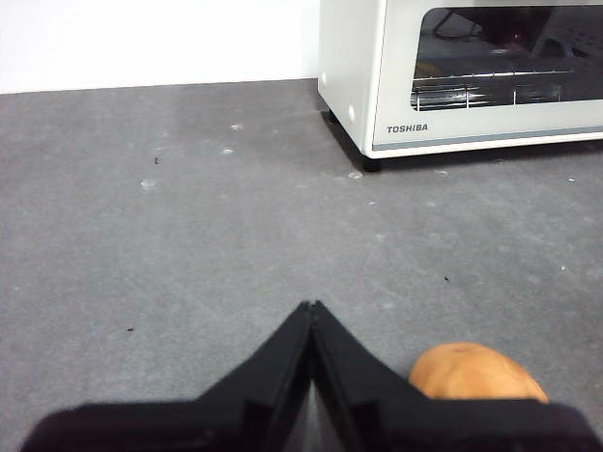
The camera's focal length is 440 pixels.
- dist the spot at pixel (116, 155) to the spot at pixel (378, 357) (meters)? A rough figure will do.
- Roughly 0.38 meters
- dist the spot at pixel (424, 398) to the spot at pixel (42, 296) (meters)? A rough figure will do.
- Roughly 0.31 meters
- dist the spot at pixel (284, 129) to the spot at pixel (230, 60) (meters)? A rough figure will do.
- Roughly 0.23 meters
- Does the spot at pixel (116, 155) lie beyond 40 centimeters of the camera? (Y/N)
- Y
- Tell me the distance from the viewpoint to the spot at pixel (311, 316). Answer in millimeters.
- Roughly 117 millimeters
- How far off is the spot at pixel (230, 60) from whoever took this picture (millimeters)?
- Roughly 721 millimeters
